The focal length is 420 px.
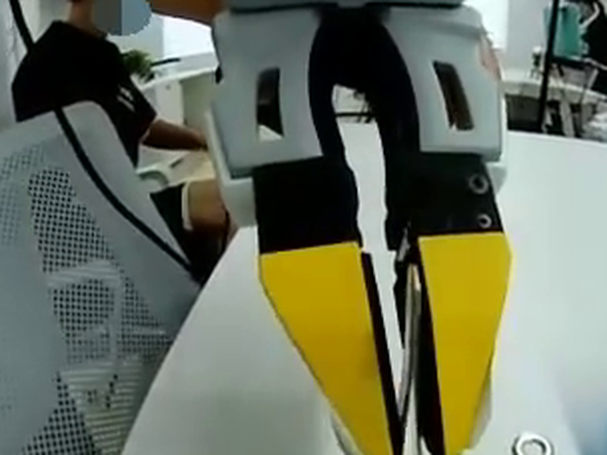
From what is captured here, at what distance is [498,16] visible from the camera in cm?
358.8

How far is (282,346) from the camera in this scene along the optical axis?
235 millimetres

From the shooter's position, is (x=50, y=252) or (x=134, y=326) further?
(x=134, y=326)

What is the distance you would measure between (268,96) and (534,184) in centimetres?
45.0

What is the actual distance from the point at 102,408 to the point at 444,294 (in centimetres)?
23.4

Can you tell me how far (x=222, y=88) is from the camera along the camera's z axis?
4.25 inches

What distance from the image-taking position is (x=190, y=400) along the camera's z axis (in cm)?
20.2

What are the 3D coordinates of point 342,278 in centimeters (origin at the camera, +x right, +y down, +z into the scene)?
(0.7, 1.0, 8.1)

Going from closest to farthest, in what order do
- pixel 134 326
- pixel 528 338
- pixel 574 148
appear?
pixel 528 338 → pixel 134 326 → pixel 574 148

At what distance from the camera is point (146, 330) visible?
27.5 centimetres

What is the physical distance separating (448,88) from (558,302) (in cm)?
20.9

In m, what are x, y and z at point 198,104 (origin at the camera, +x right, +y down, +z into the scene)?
(-1.069, -1.210, 3.979)

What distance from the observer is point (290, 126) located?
0.326 feet

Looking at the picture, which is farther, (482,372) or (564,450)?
(564,450)

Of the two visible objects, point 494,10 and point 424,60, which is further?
point 494,10

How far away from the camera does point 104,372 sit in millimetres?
239

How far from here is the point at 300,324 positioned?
79 mm

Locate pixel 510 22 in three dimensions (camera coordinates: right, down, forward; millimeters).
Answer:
(1912, -2174, 3569)

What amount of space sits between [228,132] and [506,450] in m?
0.17

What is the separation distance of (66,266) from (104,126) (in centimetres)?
9.6

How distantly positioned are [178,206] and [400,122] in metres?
0.82

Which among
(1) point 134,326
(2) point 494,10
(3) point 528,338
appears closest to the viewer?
(3) point 528,338

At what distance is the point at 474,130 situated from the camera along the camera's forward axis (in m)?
0.10
